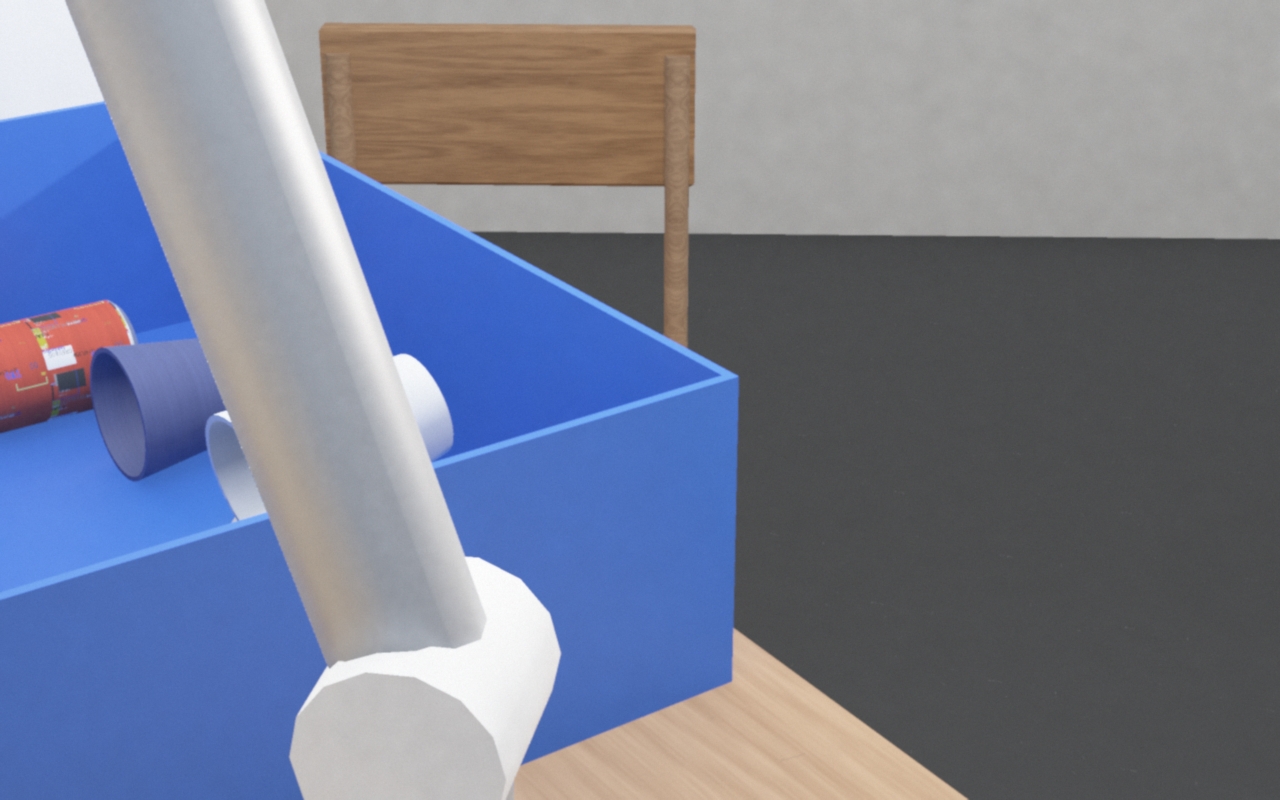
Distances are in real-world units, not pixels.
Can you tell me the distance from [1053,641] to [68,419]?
1744 mm

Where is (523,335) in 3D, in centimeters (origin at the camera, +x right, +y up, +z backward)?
(-6.3, 3.5, -116.7)

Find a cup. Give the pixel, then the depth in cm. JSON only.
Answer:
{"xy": [162, 399], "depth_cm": 125.1}

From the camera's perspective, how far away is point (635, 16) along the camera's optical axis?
4048mm

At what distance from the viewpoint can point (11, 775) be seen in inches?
33.76

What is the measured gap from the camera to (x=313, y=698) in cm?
68.1

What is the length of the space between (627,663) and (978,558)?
6.717 feet

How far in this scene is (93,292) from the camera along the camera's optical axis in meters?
1.46

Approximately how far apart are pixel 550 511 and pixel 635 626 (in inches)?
3.57

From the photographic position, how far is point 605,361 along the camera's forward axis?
1.10 metres

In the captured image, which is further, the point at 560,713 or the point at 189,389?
the point at 189,389

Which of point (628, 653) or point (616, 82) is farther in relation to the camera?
point (616, 82)

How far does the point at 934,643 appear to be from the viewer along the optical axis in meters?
2.82

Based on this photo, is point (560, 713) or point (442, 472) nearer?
point (442, 472)

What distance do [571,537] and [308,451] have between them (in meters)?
0.34

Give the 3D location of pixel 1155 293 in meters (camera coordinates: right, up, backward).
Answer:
(0.947, 0.196, -3.939)

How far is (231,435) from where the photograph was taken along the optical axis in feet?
3.41

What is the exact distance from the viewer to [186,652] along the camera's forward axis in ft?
2.91
